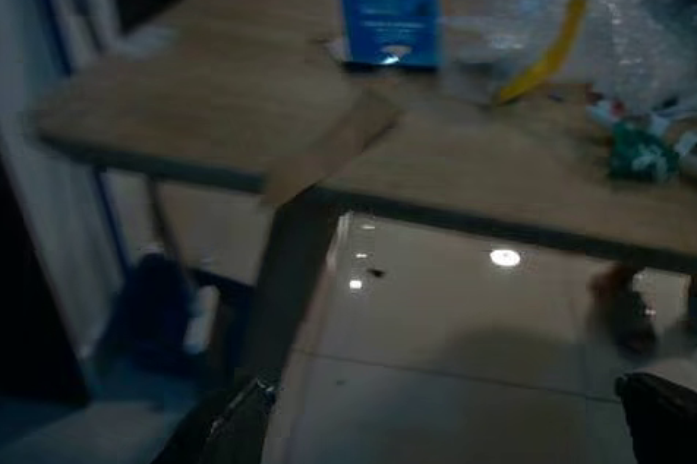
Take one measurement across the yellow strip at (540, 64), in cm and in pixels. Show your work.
True span ≈ 7.8 cm
Edges: (516, 97), (586, 5)
Span in the image = √((586 − 516)² + (97 − 5)²) = 116 px
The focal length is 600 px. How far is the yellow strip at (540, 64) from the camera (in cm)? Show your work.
Depth = focal length × true span / span in the image = 600 × 7.8 / 116 = 40.3 cm
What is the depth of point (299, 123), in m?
0.357
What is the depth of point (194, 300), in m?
1.040
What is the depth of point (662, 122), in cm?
39.7
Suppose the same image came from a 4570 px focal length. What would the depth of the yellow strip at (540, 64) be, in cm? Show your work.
Depth = focal length × true span / span in the image = 4570 × 7.8 / 116 = 307.3 cm
